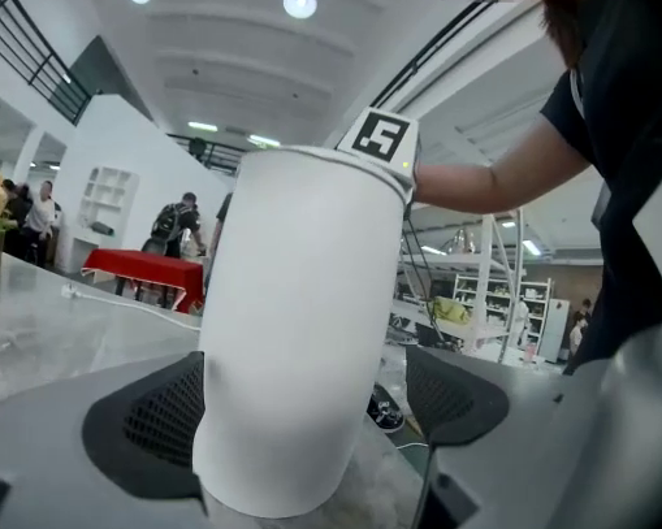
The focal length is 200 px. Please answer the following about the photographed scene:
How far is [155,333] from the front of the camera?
27.7 cm

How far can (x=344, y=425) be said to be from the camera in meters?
0.107

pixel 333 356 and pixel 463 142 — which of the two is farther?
pixel 463 142

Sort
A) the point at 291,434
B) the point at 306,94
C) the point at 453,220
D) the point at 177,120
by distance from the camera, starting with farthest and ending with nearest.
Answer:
the point at 177,120
the point at 306,94
the point at 453,220
the point at 291,434

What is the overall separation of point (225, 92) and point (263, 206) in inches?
311.78

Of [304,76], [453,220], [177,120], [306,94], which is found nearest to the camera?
[453,220]

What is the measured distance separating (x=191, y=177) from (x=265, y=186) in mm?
4128

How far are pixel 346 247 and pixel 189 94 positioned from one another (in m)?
8.675

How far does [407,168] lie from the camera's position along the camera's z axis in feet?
0.591

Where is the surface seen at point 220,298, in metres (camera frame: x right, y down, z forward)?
(-0.064, 0.020, 0.103)

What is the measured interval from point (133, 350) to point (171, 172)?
410.0cm

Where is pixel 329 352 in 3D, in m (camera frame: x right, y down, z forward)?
(0.000, 0.047, 0.099)

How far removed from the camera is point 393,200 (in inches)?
4.66

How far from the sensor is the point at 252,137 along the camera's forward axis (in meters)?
7.090

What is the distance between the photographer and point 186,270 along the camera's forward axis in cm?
115.0

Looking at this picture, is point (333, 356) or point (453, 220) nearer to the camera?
point (333, 356)

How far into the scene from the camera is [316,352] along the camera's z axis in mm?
97

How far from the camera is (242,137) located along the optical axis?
23.557ft

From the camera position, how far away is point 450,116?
138.1cm

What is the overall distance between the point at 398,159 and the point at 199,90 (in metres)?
8.236

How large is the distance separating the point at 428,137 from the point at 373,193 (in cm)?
235.3

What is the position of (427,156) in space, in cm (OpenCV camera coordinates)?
(137.5, -148.2, 242.4)

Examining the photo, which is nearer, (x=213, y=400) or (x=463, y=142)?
(x=213, y=400)
